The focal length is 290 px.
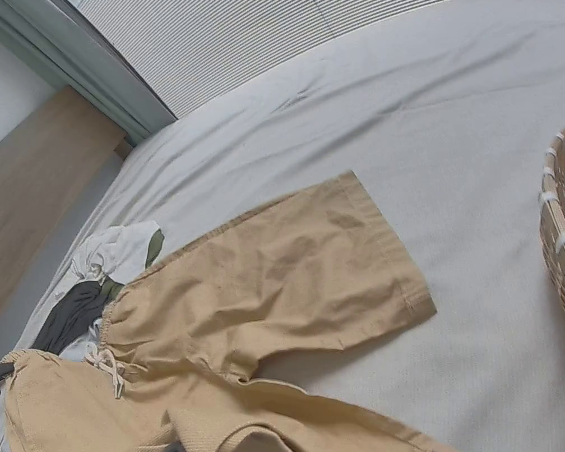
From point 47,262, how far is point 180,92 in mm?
965

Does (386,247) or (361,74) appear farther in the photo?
(361,74)

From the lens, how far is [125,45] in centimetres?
113.6

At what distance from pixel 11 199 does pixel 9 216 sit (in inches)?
2.74

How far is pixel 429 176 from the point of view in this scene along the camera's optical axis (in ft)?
1.15

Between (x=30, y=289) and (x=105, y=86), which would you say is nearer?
(x=30, y=289)

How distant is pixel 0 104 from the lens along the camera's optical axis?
83.0 cm

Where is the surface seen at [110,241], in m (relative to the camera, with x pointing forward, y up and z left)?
(0.587, -0.023, 0.387)

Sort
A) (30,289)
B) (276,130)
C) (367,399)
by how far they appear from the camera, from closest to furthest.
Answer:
(367,399), (276,130), (30,289)

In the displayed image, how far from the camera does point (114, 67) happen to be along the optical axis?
108.2 centimetres

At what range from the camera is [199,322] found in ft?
1.06

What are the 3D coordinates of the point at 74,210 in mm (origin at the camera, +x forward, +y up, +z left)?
(1020, 102, 849)

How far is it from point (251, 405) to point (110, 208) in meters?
0.89

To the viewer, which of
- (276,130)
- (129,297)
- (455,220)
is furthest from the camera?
(276,130)

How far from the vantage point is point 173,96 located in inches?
51.40

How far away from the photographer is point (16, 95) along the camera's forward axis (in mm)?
906

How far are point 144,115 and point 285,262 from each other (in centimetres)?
125.4

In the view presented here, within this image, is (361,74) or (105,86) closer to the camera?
(361,74)

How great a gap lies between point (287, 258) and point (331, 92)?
439mm

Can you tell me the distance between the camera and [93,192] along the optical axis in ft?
3.71

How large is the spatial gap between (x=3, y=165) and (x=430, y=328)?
1308mm

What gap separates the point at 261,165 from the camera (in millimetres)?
551

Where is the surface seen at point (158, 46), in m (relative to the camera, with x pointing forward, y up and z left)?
(1.148, 0.824, 0.490)
